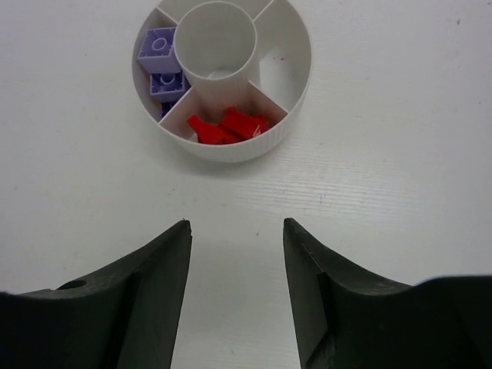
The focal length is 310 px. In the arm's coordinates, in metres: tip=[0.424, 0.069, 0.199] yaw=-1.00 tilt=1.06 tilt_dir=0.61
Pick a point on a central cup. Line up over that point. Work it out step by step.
Central cup: at (216, 36)
Going straight down, the gripper lands at: (254, 235)
Offset right in the image ~ -0.025 m
Offset up in the image ~ 0.162 m
Image right, in the arm's axes = (cos(yaw), sin(yaw)) = (cos(-1.00), sin(-1.00)) = (0.540, -0.841)
Image up, in the arm's axes = (-sin(yaw), cos(yaw)) = (0.841, 0.540)
Move = offset right * image right + offset up * image up = -0.025 * (0.540, -0.841) + 0.162 * (0.841, 0.540) = (0.123, 0.109) m
New position = tip + move = (0.424, 0.069) + (0.123, 0.109) = (0.547, 0.178) m
Length of the move = sqrt(0.123**2 + 0.109**2) = 0.164 m
Lined up before moving (within 0.02 m)? 0.164 >= 0.02, so no
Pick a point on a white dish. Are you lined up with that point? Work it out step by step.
White dish: at (269, 81)
Going straight down, the gripper lands at: (254, 235)
Offset right in the image ~ 0.020 m
Offset up in the image ~ 0.158 m
Image right, in the arm's axes = (cos(yaw), sin(yaw)) = (cos(-1.00), sin(-1.00)) = (0.540, -0.841)
Image up, in the arm's axes = (-sin(yaw), cos(yaw)) = (0.841, 0.540)
Move = offset right * image right + offset up * image up = 0.020 * (0.540, -0.841) + 0.158 * (0.841, 0.540) = (0.144, 0.069) m
New position = tip + move = (0.424, 0.069) + (0.144, 0.069) = (0.568, 0.138) m
Length of the move = sqrt(0.144**2 + 0.069**2) = 0.160 m
Lined up (within 0.02 m)? 0.160 >= 0.02, so no
